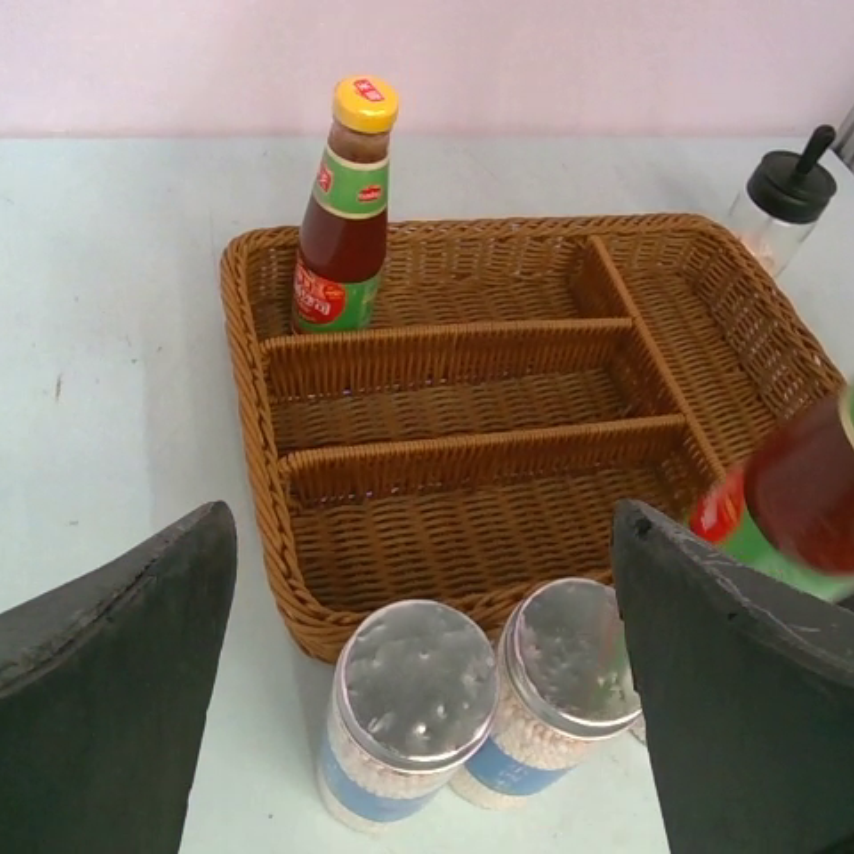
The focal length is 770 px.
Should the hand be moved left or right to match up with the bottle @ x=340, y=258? left
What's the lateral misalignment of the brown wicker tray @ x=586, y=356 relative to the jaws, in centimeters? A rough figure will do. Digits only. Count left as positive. -11
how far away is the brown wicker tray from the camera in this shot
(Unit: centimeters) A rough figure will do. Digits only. 55
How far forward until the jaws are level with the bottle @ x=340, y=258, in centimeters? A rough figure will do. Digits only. 28
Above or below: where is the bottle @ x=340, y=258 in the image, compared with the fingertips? above
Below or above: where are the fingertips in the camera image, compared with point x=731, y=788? above
